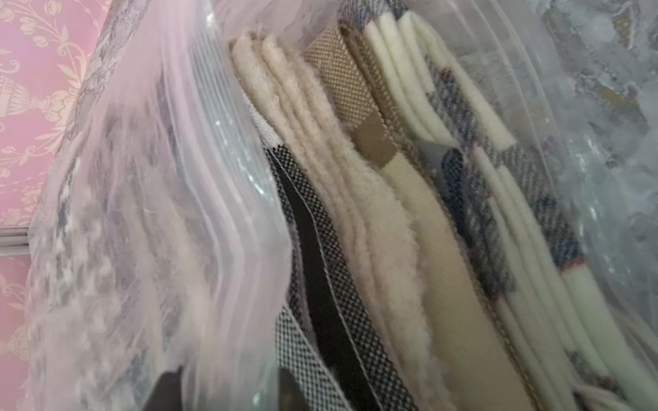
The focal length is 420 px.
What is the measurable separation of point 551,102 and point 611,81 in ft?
0.07

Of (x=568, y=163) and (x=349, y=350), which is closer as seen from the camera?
(x=349, y=350)

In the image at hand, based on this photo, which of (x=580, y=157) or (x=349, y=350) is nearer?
(x=349, y=350)

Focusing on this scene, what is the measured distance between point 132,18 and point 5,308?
573 millimetres

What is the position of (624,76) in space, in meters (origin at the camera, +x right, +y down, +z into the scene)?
(0.121, -0.054, 0.207)

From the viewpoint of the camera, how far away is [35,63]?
533 millimetres

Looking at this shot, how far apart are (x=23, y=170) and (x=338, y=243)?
0.75 m

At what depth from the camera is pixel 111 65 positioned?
1.649 feet

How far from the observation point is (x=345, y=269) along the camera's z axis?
158 millimetres

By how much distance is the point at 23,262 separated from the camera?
2.459 feet

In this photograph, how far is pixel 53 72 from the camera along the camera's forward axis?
0.56 m

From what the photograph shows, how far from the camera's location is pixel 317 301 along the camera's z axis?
152 mm

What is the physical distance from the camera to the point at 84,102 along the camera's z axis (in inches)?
21.83

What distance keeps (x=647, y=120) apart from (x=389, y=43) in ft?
0.35

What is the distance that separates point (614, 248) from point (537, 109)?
64mm

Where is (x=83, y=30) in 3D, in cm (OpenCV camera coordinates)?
(-37.1, -24.9, 54.3)

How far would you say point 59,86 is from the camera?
0.58m

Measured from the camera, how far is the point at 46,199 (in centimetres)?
64.2

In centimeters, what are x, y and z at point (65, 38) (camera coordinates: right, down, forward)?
(-39.5, -23.7, 53.6)

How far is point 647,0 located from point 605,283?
4.42 inches
